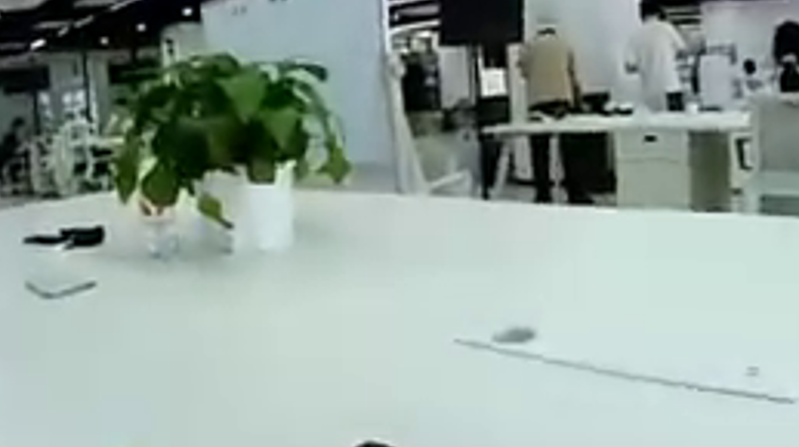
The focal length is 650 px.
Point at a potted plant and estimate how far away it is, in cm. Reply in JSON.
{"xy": [211, 118], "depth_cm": 85.8}
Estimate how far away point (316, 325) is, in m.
0.621
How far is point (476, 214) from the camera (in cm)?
110.3
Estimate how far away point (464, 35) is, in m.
4.071
